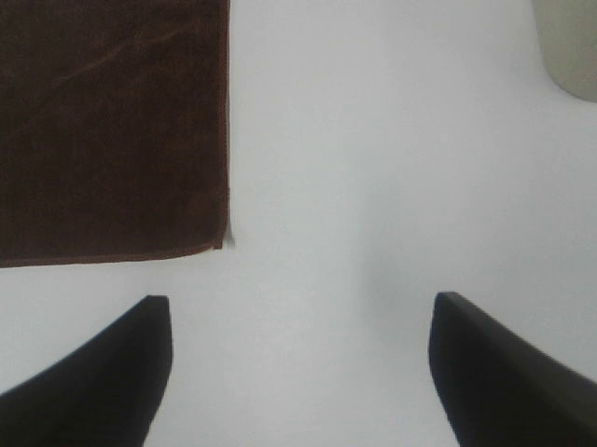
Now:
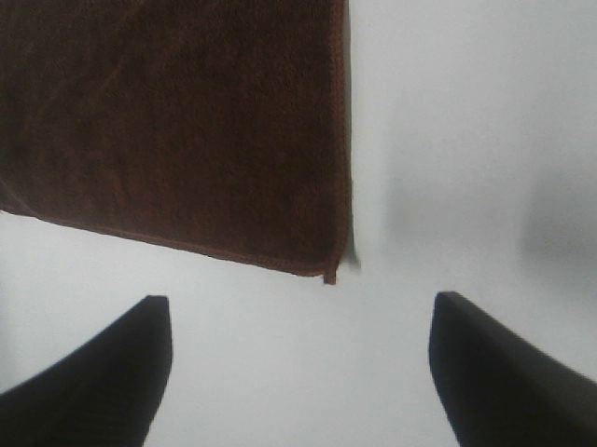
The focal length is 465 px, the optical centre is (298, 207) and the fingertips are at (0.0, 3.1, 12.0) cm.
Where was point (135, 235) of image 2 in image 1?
[21, 261]
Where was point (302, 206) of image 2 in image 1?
[194, 207]
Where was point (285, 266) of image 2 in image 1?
[178, 253]
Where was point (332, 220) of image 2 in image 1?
[217, 213]
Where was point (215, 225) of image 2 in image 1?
[112, 236]
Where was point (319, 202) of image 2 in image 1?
[208, 202]
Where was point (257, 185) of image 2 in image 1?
[156, 198]
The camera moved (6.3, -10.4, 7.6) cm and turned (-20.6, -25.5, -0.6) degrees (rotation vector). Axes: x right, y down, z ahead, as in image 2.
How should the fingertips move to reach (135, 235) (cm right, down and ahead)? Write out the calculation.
Match in image 1: (21, 261)
Lens distortion: small
With the camera's turn undone = (21, 261) rotated by (20.6, 25.5, 0.6) degrees = (254, 91)
Shift in y = 91 − 235 = -144 px
Pixels from centre = 91 − 207 = -116 px
Depth = (focal length × move down − pixels from centre × move ahead) / shift = (465 × (-10.4) − (-116) × 7.6) / (-144) = (-4836 − (-881.6)) / (-144) = -3954.4 / (-144) = 27.5 cm
Right of the camera = (x − centre x) × depth / focal length = (135 − 298) × 27.5 / 465 = -9.6 cm
Down from the camera = (y − centre y) × depth / focal length = (235 − 207) × 27.5 / 465 = 1.7 cm
From the fingertips = (right, down, depth) − fingertips = (-9.6, 1.7, 27.5) − (0.0, 3.1, 12.0) = (-9.6, -1.4, 15.5) cm
If I closed now, would that point be between the fingertips? no
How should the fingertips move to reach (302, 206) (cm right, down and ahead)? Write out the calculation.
Match in image 1: (194, 207)
Lens distortion: small
With the camera's turn undone = (194, 207) rotated by (20.6, 25.5, 0.6) degrees = (408, 29)
Shift in y = 29 − 206 = -177 px
Pixels from centre = 29 − 207 = -178 px
Depth = (focal length × move down − pixels from centre × move ahead) / shift = (465 × (-10.4) − (-178) × 7.6) / (-177) = (-4836 − (-1352.8)) / (-177) = -3483.2 / (-177) = 19.7 cm
Right of the camera = (x − centre x) × depth / focal length = (302 − 298) × 19.7 / 465 = 0.2 cm
Down from the camera = (y − centre y) × depth / focal length = (206 − 207) × 19.7 / 465 = 0.0 cm
From the fingertips = (right, down, depth) − fingertips = (0.2, 0.0, 19.7) − (0.0, 3.1, 12.0) = (0.2, -3.1, 7.7) cm
If I closed now, would that point be between the fingertips? no
